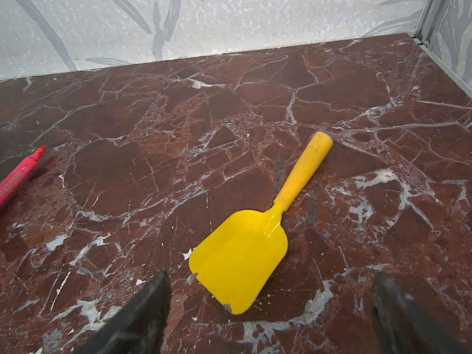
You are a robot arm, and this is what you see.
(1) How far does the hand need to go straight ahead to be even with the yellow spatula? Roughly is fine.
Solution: I'd say 9 cm.
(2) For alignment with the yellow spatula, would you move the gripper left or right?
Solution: I'm going with left.
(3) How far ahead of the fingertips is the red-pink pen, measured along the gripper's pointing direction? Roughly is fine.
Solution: Still 21 cm.
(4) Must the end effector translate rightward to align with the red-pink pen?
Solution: nope
